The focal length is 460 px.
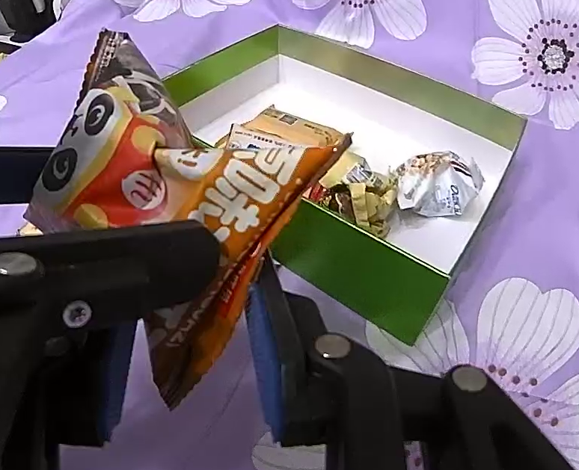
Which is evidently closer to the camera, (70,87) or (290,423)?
(290,423)

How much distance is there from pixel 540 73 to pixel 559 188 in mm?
213

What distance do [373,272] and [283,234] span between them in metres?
0.067

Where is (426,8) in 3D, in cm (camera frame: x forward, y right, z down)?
(54.8, 19.8, -29.0)

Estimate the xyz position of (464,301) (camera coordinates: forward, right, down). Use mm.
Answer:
(305, 123, 50)

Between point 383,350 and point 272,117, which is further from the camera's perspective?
point 272,117

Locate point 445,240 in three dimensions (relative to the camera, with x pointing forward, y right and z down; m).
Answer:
(0.342, 0.121, 0.008)

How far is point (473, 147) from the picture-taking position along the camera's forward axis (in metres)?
0.386

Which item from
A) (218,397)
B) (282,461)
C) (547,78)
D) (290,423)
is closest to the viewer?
(290,423)

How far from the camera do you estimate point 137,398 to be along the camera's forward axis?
238 mm

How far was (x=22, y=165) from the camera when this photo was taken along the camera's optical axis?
122 millimetres

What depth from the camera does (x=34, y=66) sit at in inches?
18.57

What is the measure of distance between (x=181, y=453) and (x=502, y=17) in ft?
1.937

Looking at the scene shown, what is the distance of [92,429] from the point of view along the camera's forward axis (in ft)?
0.218

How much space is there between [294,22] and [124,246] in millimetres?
638

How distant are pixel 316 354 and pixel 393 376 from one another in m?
0.015

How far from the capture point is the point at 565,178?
39.3 centimetres

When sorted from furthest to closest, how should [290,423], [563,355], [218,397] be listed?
[563,355], [218,397], [290,423]

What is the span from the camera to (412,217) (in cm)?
35.9

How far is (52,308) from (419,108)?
390 mm

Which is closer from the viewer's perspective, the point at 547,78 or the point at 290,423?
the point at 290,423

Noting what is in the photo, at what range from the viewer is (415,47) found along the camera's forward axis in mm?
575

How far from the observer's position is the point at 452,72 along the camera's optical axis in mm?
543
